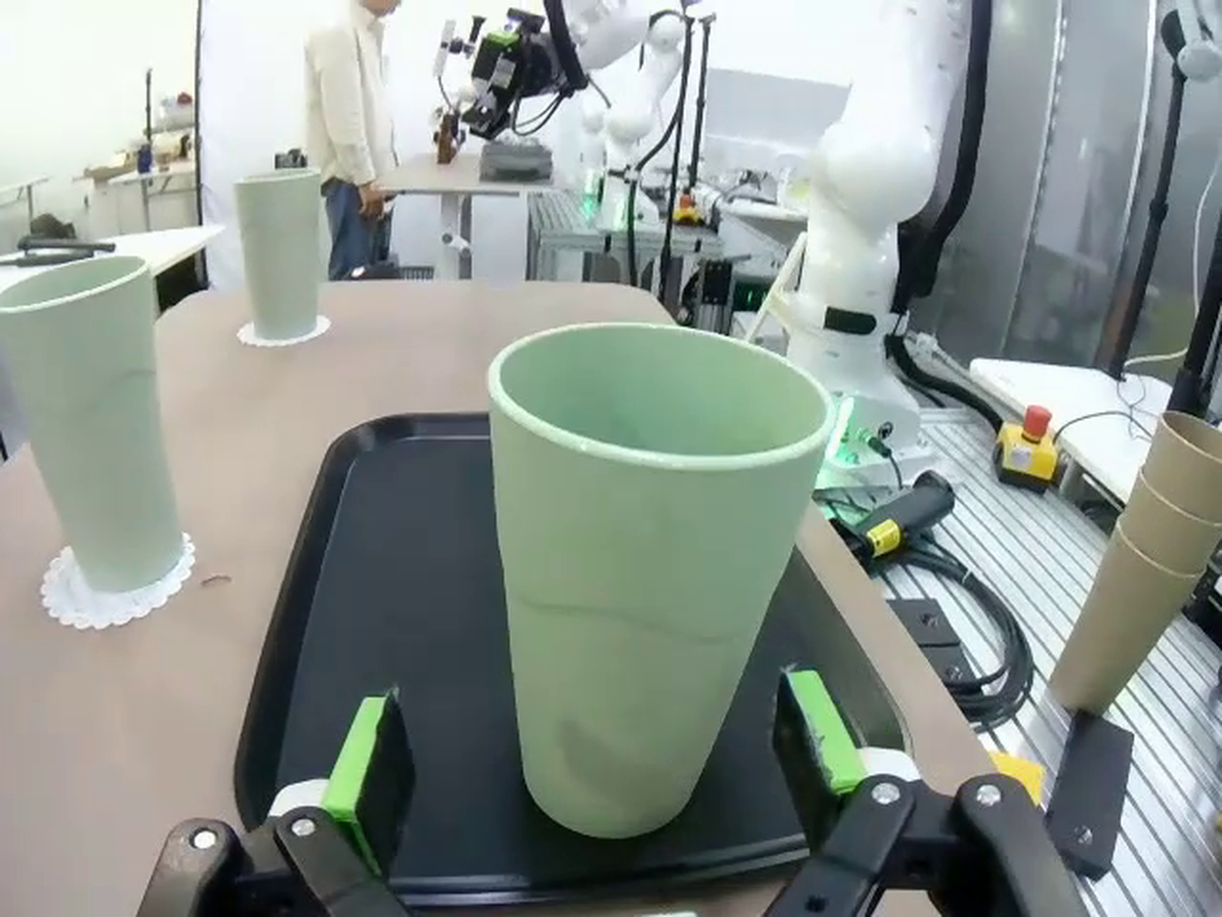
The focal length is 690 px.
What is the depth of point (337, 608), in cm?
30.7
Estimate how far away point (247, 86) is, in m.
2.400
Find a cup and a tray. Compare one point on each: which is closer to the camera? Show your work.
Cup: pixel (676, 409), depth ≈ 20.8 cm
Tray: pixel (392, 600), depth ≈ 31.8 cm
Depths: 20.8 < 31.8
Closer: cup
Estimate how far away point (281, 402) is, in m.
0.506
